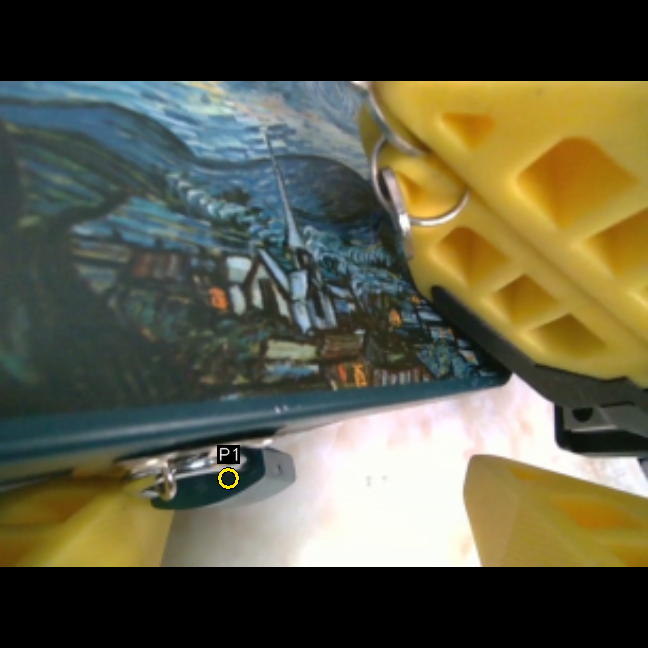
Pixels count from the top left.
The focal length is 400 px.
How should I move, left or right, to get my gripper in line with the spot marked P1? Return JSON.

{"answer": "left"}

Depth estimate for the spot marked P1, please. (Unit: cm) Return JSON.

{"answer_cm": 7.9}

